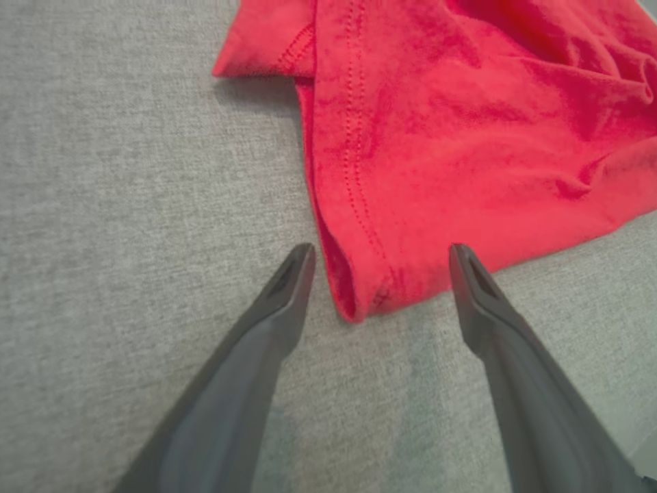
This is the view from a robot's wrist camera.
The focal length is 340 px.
Q1. Would you say the point at (451,102) sits under 0.3 m away from the camera?
A1. yes

Q2. camera to the point at (343,279) distance pls
Give it in meters.
A2. approx. 0.109 m

Q3. Give me the depth of the point at (12,476). Give it in meters.
A3. approx. 0.081 m

Q4. what is distance of the point at (212,283) to the camera
Give it in meters.
A4. approx. 0.103 m

Q5. distance camera the point at (640,446)
Give it in meters.
A5. approx. 0.140 m

Q6. What's the distance between the point at (78,438) and the point at (150,295) in meters?
A6. approx. 0.037 m

Q7. Please report the distance between the lens and the point at (150,295). Give it in meters.
A7. approx. 0.098 m

